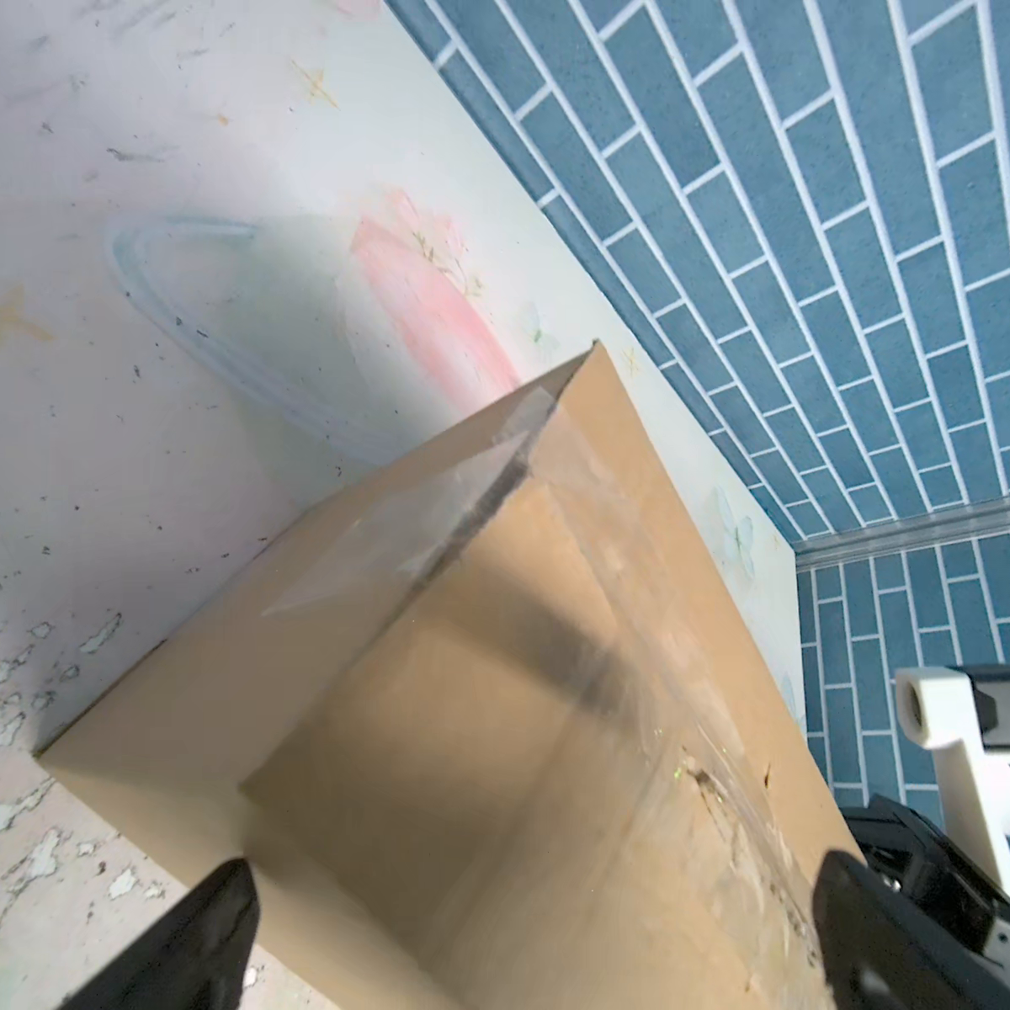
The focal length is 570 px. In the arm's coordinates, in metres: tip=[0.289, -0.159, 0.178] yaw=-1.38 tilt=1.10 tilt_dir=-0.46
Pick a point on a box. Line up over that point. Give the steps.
Box: pixel (465, 713)
Spot straight below the gripper: (517, 880)
Error right in the image ≈ -0.013 m
Error up in the image ≈ 0.025 m
Image right, in the arm's axes = (cos(yaw), sin(yaw)) = (cos(-1.38), sin(-1.38)) = (0.190, -0.982)
Image up, in the arm's axes = (-sin(yaw), cos(yaw)) = (0.982, 0.190)
Move = error right × image right + error up × image up = -0.013 × (0.190, -0.982) + 0.025 × (0.982, 0.190) = (0.022, 0.018) m
Goal = tip + move = (0.289, -0.159) + (0.022, 0.018) = (0.311, -0.141) m
Distance to move = √(0.022² + 0.018²) = 0.028 m
Lined up to begin with (within 0.02 m)? 0.028 ≥ 0.02, so no
